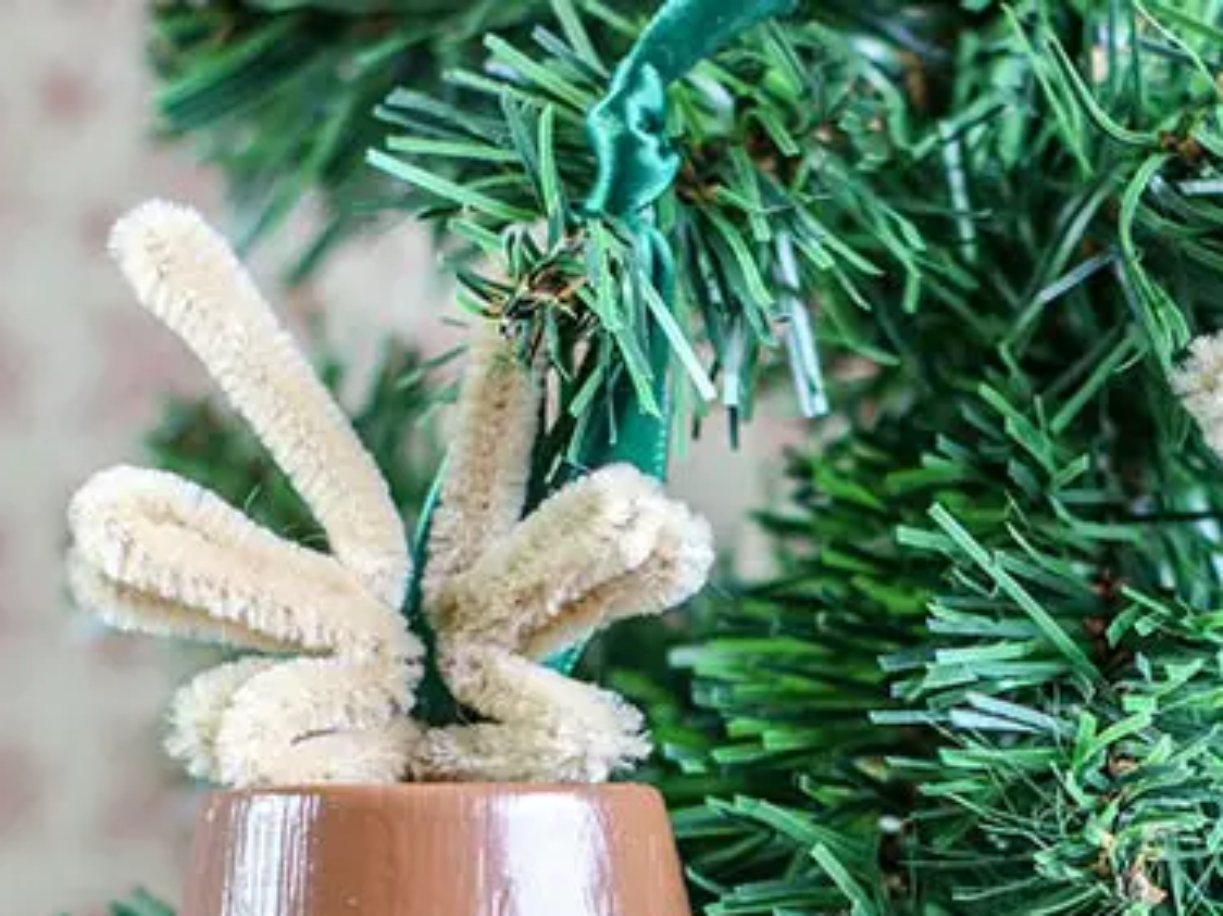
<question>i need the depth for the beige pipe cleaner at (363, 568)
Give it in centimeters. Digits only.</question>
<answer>30.1</answer>
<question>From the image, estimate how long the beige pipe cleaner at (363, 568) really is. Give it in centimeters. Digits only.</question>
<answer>5.2</answer>
